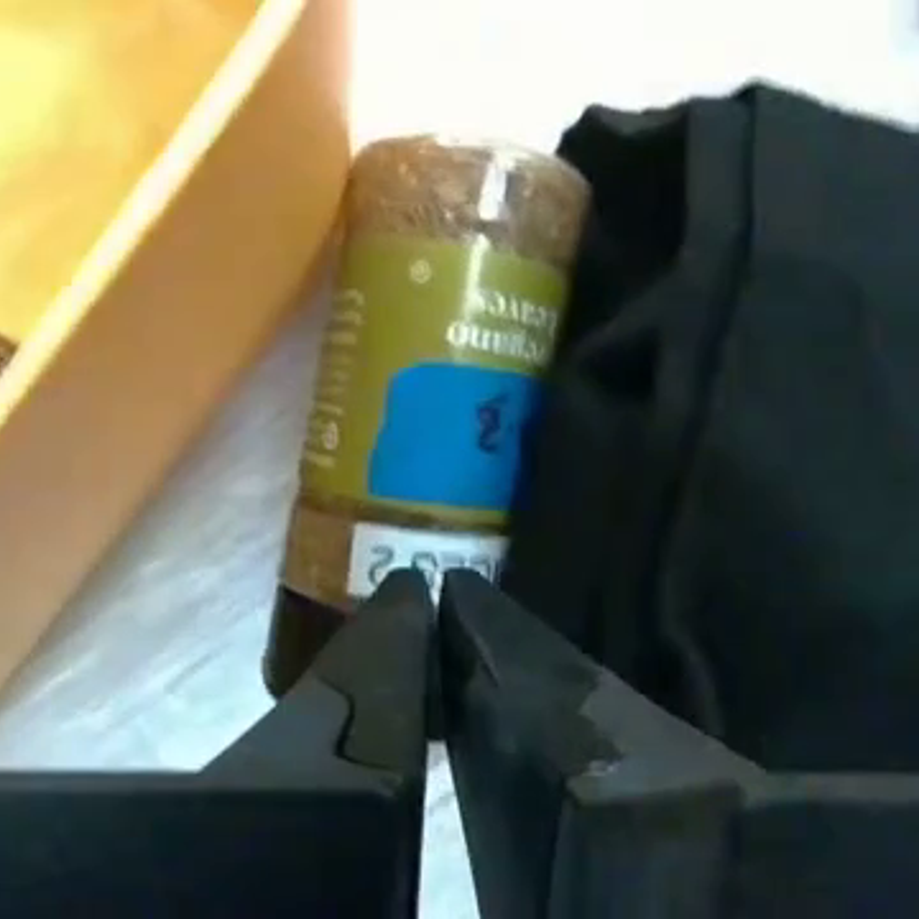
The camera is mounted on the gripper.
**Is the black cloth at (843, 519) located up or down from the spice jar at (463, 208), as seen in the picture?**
Down

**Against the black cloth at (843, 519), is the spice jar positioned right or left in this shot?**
Left

